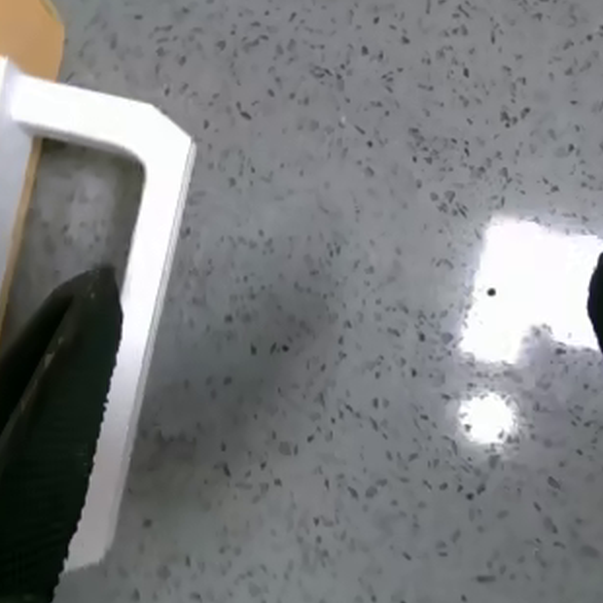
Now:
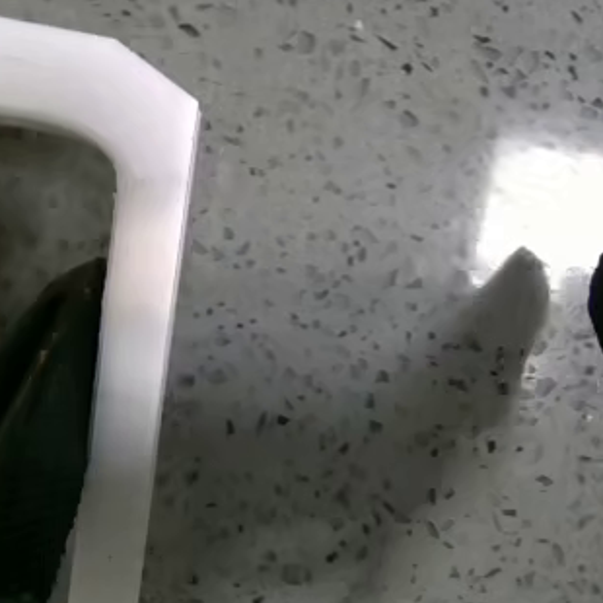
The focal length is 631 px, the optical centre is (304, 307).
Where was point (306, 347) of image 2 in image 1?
[301, 303]
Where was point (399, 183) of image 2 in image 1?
[362, 209]
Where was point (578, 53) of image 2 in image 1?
[470, 141]
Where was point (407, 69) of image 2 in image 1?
[369, 144]
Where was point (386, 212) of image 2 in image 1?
[353, 226]
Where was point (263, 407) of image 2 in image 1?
[273, 338]
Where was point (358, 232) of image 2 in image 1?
[336, 236]
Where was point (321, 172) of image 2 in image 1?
[317, 199]
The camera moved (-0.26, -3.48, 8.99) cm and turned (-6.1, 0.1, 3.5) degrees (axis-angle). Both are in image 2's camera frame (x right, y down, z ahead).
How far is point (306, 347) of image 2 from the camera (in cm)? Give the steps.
In image 1: (301, 303)
Lens distortion: small
Corrected for the turn = (301, 303) rotated by (6.1, -0.1, -3.5) degrees = (298, 236)
Parallax in y = 236 - 347 = -111 px
Pixels from centre = 236 - 307 = -71 px
Depth = (focal length × move down - pixels from centre × move ahead) / parallax = (631 × (-3.48) - (-71) × 8.99) / (-111) = (-2195.88 - (-638.29)) / (-111) = -1557.59 / (-111) = 14.0 cm
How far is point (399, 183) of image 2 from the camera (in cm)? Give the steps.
In image 1: (362, 209)
Lens distortion: small
Corrected for the turn = (362, 209) rotated by (6.1, -0.1, -3.5) degrees = (354, 135)
Parallax in y = 135 - 183 = -48 px
Pixels from centre = 135 - 307 = -172 px
Depth = (focal length × move down - pixels from centre × move ahead) / parallax = (631 × (-3.48) - (-172) × 8.99) / (-48) = (-2195.88 - (-1546.28)) / (-48) = -649.6 / (-48) = 13.5 cm
